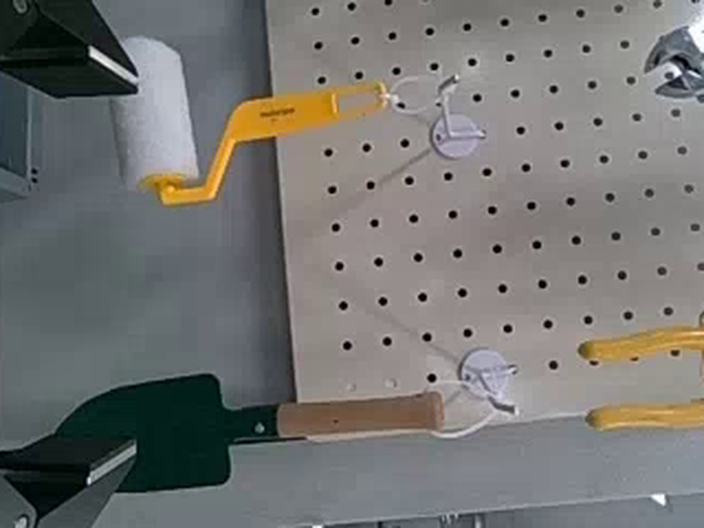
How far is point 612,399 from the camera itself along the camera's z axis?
1.076 feet

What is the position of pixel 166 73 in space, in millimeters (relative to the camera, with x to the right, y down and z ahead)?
(-106, -109, 274)

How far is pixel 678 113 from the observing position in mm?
346

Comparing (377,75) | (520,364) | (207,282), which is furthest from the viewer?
(207,282)

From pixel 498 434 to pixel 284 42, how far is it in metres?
0.349

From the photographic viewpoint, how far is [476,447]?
36.1cm

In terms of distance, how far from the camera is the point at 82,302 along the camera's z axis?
0.404m

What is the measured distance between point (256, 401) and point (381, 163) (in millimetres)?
212

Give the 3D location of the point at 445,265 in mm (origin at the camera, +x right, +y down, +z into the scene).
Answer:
(69, 1, 347)

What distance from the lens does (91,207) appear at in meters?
0.412

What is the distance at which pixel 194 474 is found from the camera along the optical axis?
266mm

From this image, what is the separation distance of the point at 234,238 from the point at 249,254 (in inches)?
0.73

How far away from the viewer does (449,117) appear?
1.169 ft

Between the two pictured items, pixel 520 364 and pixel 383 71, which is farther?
pixel 383 71

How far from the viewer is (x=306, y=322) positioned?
35.3cm

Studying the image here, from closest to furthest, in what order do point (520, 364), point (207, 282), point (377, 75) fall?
point (520, 364)
point (377, 75)
point (207, 282)

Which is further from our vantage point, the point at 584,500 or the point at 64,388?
the point at 64,388

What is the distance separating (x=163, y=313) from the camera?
1.298ft

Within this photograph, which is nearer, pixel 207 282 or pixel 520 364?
pixel 520 364

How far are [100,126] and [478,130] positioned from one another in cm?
32.1

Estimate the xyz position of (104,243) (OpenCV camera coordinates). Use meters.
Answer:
(-0.209, -0.018, 0.408)

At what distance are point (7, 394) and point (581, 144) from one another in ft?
1.652

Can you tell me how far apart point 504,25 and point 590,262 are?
0.195 m
